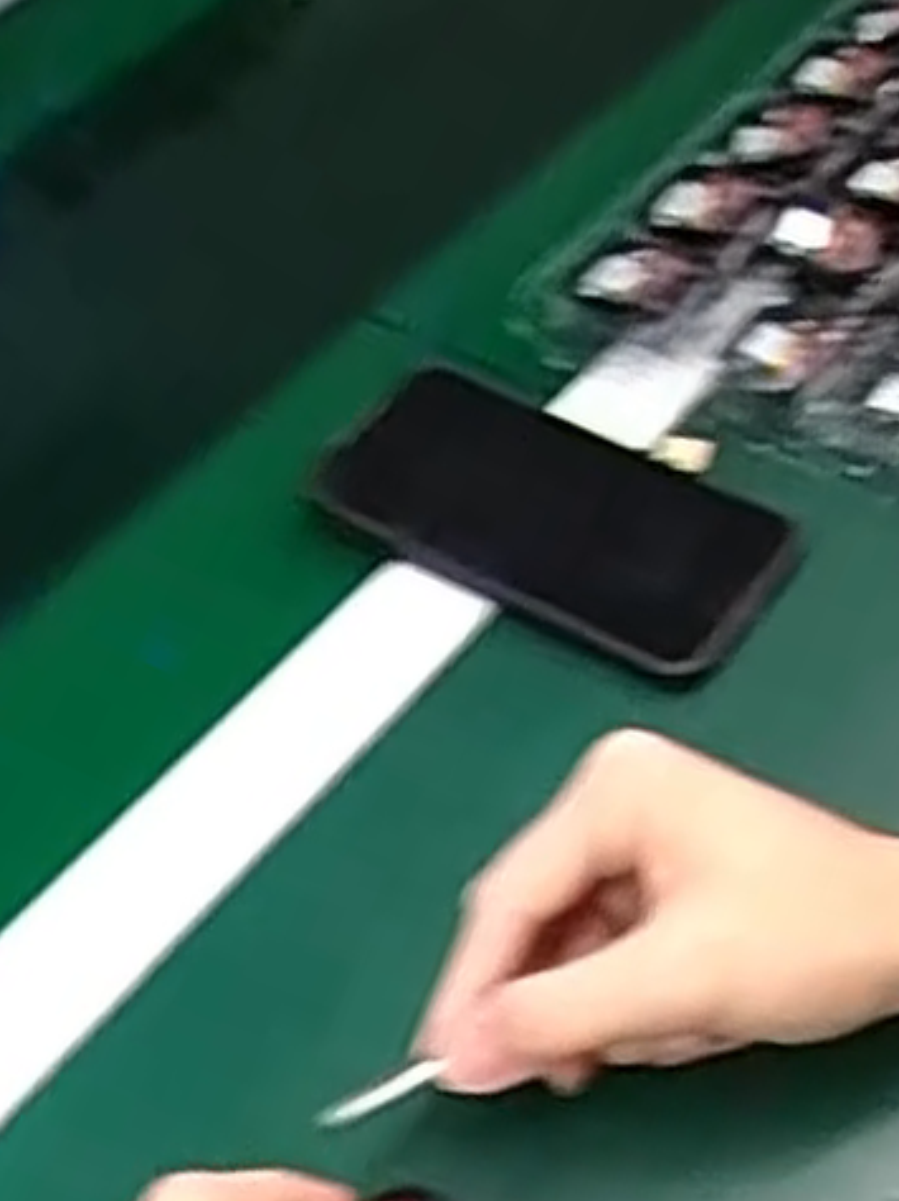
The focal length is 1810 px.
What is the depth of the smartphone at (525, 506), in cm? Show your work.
Opposite edges: (354, 432), (760, 618)
Physical span across the line of sight ≈ 14.9 cm
Span in pixels = √((760 − 354)² + (618 − 432)²) = 447 px
Depth = focal length × physical span ÷ span in pixels = 1810 × 14.9 ÷ 447 = 60.3 cm
